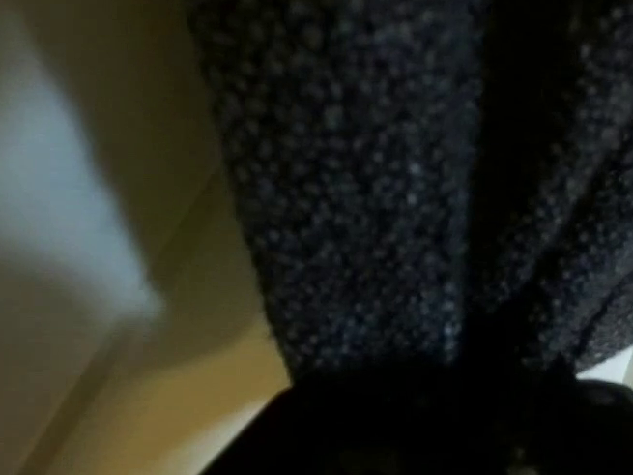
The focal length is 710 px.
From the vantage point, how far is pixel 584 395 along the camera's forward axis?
124 mm

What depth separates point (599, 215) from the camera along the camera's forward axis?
0.364ft

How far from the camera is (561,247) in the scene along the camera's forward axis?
114 mm

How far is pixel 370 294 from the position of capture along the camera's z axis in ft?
0.35

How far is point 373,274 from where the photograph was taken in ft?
0.34

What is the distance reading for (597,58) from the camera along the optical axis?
0.09 meters

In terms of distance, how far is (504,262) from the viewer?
11.3cm

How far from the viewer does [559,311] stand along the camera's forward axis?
11.5cm

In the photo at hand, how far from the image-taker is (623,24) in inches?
3.60
